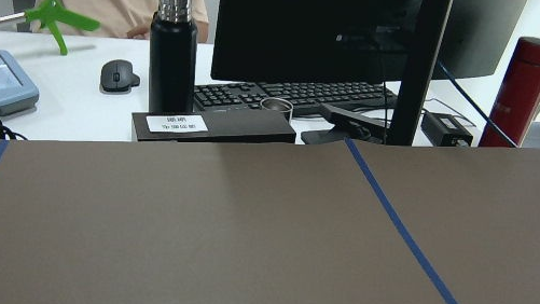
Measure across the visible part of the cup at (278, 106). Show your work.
Real size ≈ 5.8 cm
Endpoints: (263, 99), (293, 113)
Size in the image = √((293 − 263)² + (113 − 99)²) = 33 px
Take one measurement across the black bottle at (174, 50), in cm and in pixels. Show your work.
Real size ≈ 6.6 cm
Endpoints: (149, 50), (195, 51)
Size in the image = √((195 − 149)² + (51 − 50)²) = 46 px
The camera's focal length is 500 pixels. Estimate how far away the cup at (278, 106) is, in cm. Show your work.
Distance = focal length × real size ÷ size in the image = 500 × 5.8 ÷ 33 = 87.9 cm
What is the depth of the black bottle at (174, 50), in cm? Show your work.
Distance = focal length × real size ÷ size in the image = 500 × 6.6 ÷ 46 = 71.7 cm
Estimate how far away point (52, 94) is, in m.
0.881
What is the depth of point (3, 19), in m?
0.948
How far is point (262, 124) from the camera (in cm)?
73.4
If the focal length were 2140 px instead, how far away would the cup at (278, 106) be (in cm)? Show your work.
Distance = focal length × real size ÷ size in the image = 2140 × 5.8 ÷ 33 = 376.1 cm
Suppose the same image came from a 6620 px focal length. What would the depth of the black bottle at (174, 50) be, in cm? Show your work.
Distance = focal length × real size ÷ size in the image = 6620 × 6.6 ÷ 46 = 949.8 cm
